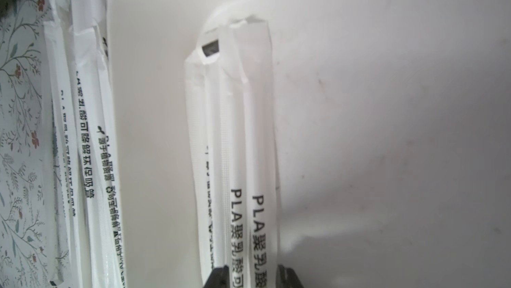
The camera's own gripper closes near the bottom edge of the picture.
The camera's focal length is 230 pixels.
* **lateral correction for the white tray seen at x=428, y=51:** Right: 54 mm
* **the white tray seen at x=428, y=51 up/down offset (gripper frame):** Up: 82 mm
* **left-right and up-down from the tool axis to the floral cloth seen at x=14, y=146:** Left: 297 mm, down: 33 mm
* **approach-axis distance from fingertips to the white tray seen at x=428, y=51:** 13 mm
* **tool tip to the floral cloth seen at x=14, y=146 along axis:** 191 mm
